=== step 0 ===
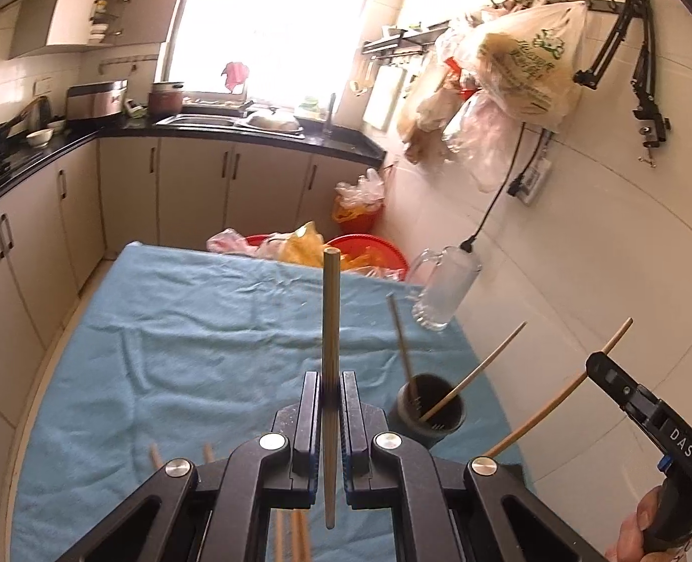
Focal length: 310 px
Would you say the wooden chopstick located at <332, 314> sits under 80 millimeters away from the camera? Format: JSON {"result": false}
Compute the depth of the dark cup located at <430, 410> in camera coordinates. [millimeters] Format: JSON {"result_mm": 334}
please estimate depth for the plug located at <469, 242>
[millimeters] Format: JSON {"result_mm": 752}
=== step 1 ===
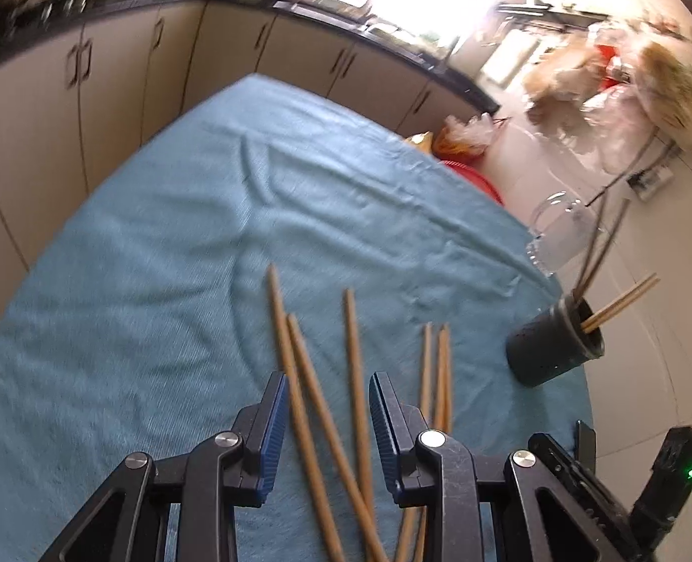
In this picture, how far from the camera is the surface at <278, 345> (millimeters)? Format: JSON {"result_mm": 195}
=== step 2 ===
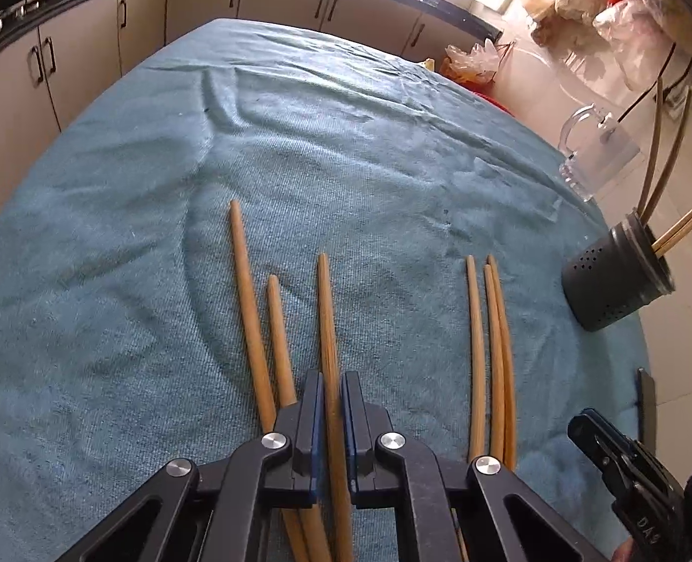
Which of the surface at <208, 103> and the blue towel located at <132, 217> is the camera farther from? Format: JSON {"result": "surface at <208, 103>"}
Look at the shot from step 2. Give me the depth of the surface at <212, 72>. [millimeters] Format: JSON {"result_mm": 215}
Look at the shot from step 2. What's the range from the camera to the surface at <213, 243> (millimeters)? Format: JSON {"result_mm": 139}
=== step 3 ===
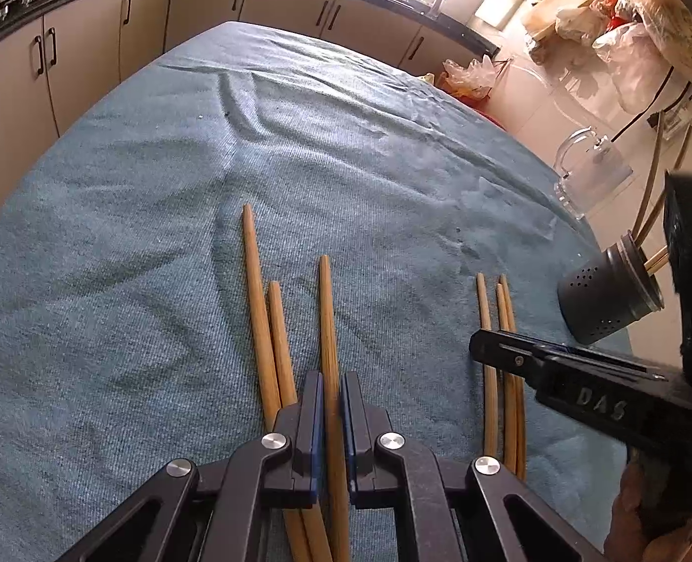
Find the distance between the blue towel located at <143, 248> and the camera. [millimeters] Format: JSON {"result_mm": 121}
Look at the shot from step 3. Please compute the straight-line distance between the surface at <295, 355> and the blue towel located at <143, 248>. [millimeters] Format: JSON {"result_mm": 87}
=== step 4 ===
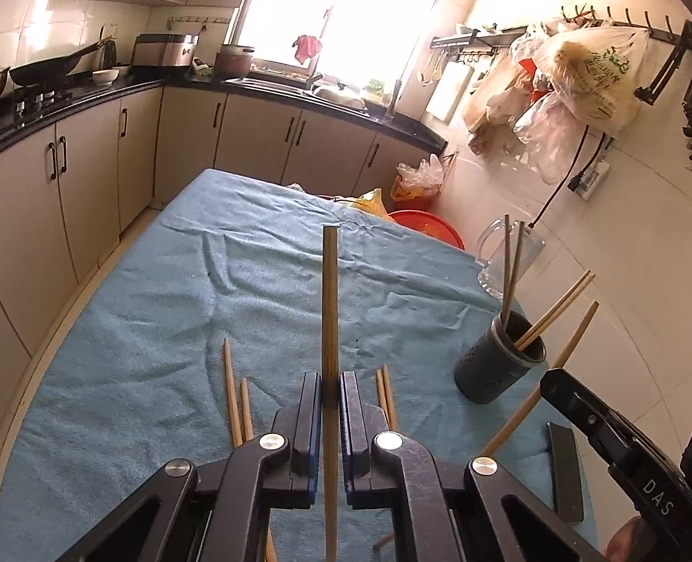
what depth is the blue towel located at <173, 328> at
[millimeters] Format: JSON {"result_mm": 268}
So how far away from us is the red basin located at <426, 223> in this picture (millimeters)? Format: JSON {"result_mm": 1043}
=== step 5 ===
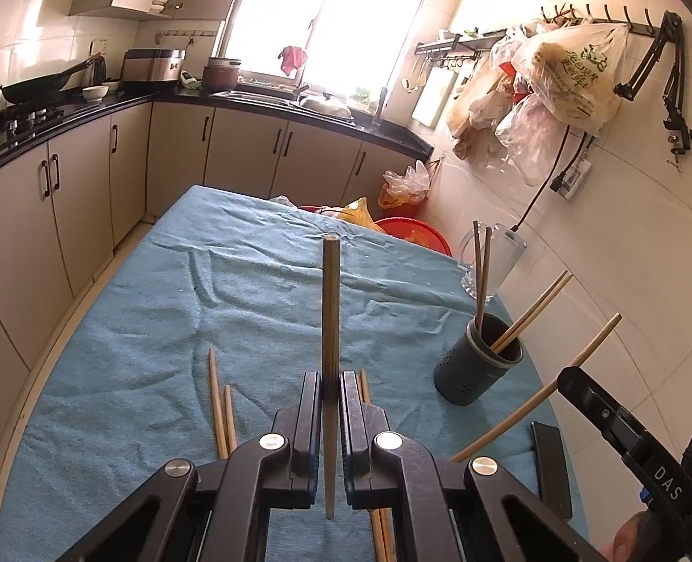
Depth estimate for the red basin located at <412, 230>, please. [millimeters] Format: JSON {"result_mm": 1072}
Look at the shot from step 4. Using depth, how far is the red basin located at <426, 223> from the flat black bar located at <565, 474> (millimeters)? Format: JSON {"result_mm": 892}
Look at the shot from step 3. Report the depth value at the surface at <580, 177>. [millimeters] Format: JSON {"result_mm": 383}
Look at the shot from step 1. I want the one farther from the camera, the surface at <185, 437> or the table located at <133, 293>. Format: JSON {"result": "table located at <133, 293>"}
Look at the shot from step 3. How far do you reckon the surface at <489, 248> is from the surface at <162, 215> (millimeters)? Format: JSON {"result_mm": 230}
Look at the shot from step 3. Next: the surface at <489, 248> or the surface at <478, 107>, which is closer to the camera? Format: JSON {"result": "surface at <489, 248>"}
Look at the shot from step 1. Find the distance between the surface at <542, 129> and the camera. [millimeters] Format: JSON {"result_mm": 838}
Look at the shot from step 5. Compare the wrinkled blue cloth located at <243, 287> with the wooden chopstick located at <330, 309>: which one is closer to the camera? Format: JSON {"result": "wooden chopstick"}
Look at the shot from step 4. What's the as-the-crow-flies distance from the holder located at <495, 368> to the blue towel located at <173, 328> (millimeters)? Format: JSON {"result_mm": 350}
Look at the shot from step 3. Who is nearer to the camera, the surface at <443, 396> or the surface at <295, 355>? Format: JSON {"result": "surface at <295, 355>"}
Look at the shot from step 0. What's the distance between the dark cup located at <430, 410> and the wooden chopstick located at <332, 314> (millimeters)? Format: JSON {"result_mm": 291}
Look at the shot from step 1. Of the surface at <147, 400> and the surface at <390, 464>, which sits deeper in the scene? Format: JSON {"result": "surface at <147, 400>"}
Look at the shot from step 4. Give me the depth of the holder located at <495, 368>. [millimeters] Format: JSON {"result_mm": 311}
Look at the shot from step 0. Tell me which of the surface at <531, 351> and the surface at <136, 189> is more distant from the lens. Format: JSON {"result": "surface at <136, 189>"}
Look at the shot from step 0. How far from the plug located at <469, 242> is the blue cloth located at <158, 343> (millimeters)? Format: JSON {"result_mm": 723}
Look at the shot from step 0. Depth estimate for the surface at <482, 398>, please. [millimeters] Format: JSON {"result_mm": 470}
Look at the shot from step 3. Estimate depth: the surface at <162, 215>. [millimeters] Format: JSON {"result_mm": 133}
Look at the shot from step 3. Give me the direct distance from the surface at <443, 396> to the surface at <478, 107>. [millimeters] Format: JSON {"result_mm": 1287}
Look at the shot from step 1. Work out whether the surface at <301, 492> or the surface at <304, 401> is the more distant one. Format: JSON {"result": "surface at <304, 401>"}
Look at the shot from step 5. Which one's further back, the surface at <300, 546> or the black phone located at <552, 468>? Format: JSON {"result": "black phone located at <552, 468>"}
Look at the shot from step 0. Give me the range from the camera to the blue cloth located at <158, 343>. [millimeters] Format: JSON {"result_mm": 363}
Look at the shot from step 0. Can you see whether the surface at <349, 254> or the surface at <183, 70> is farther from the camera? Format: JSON {"result": "surface at <183, 70>"}
